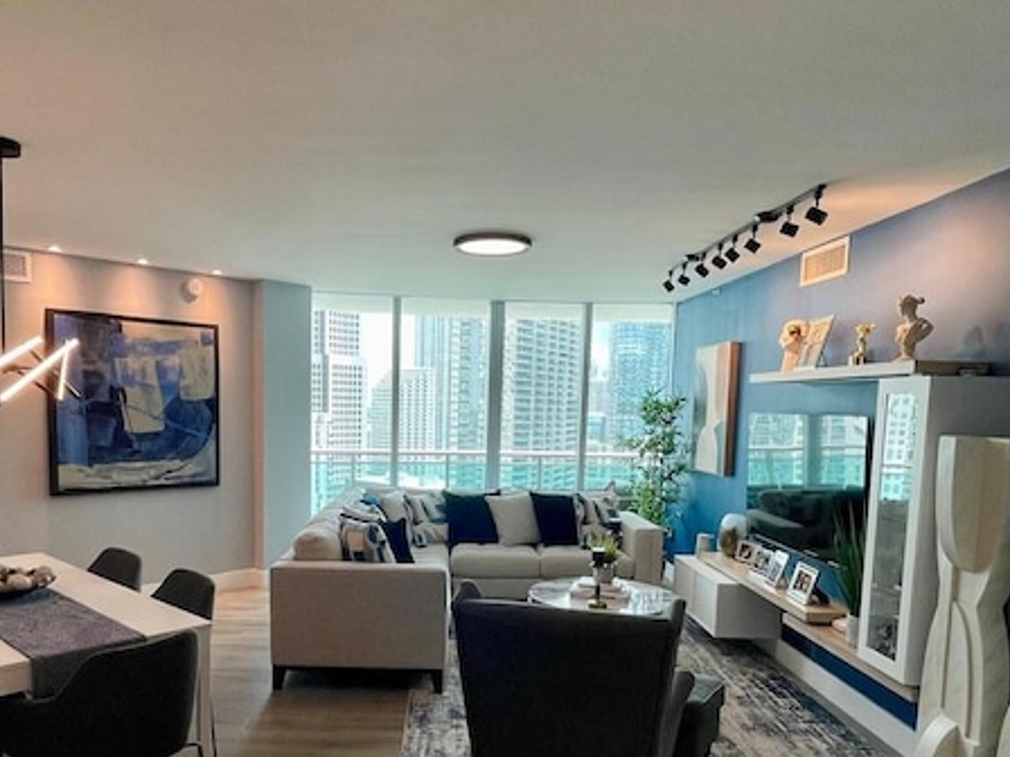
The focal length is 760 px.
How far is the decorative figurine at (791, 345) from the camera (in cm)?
430.3
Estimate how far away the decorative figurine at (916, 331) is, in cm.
321.7
